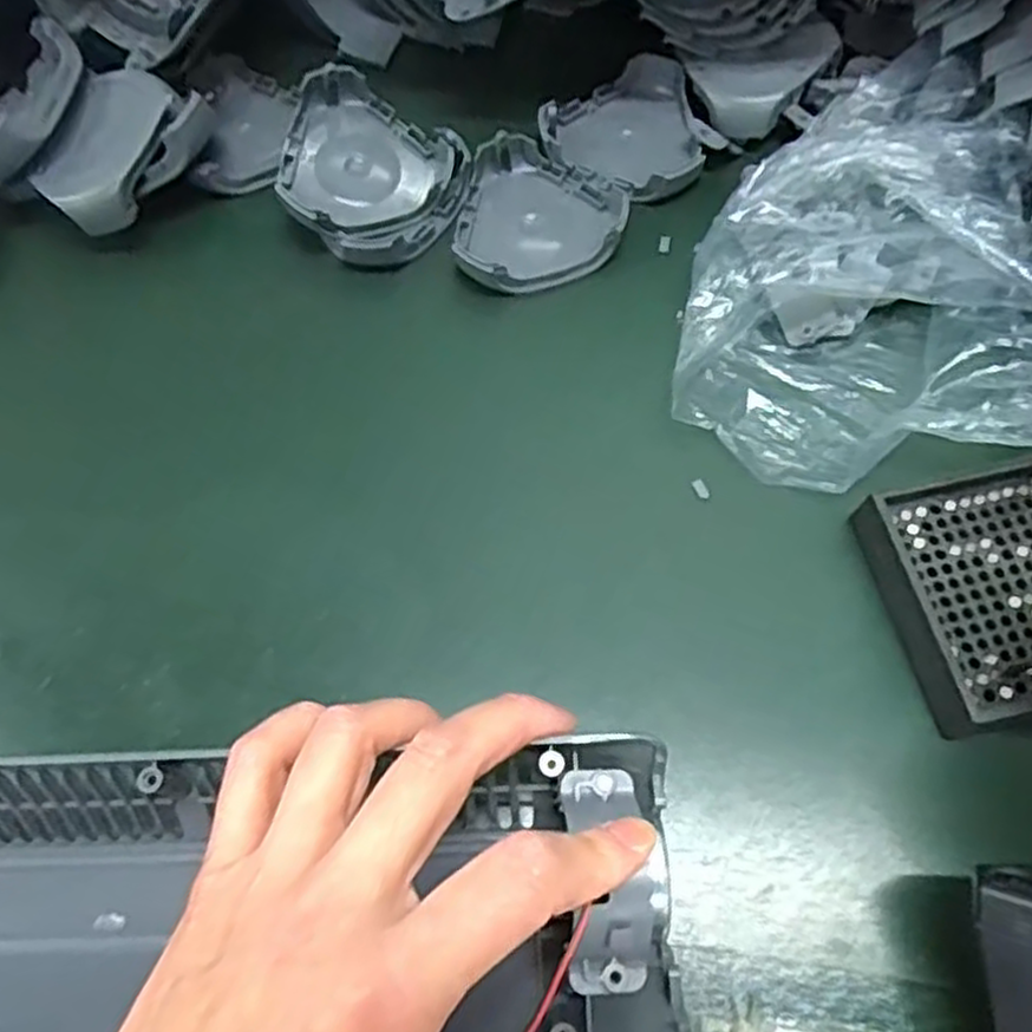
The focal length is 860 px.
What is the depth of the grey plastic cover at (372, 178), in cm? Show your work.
Edges: (292, 119), (453, 221)
Physical size ≈ 9.1 cm
Size in pixels = √((453 − 292)² + (221 − 119)²) = 191 px
Distance from the camera = focal length × physical size ÷ size in pixels = 860 × 9.1 ÷ 191 = 41.0 cm
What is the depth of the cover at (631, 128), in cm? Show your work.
Edges: (545, 150), (684, 76)
Physical size ≈ 7.7 cm
Size in pixels = √((684 − 545)² + (150 − 76)²) = 157 px
Distance from the camera = focal length × physical size ÷ size in pixels = 860 × 7.7 ÷ 157 = 42.2 cm
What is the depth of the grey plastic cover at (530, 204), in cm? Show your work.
Edges: (472, 163), (618, 245)
Physical size ≈ 7.8 cm
Size in pixels = √((618 − 472)² + (245 − 163)²) = 167 px
Distance from the camera = focal length × physical size ÷ size in pixels = 860 × 7.8 ÷ 167 = 40.2 cm
